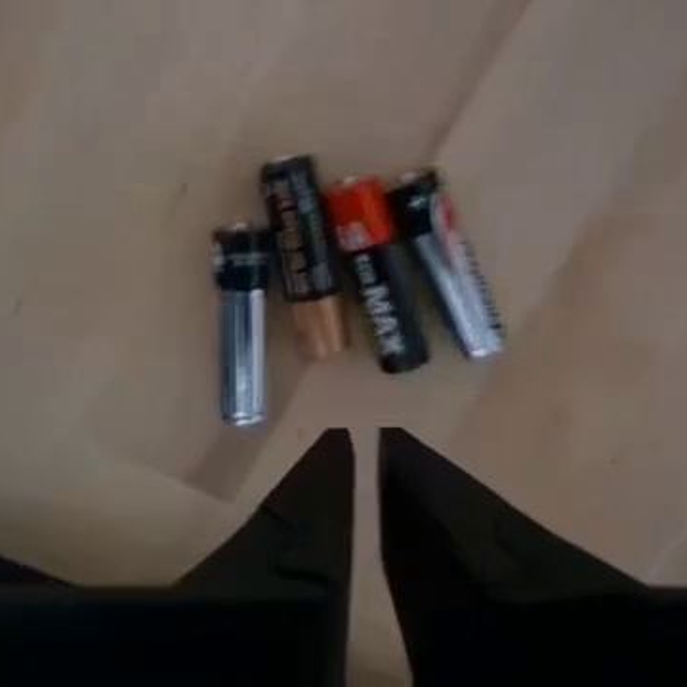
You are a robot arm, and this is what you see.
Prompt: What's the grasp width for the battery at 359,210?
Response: 1.3 cm

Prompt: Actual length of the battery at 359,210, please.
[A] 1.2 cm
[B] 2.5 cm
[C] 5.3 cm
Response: C

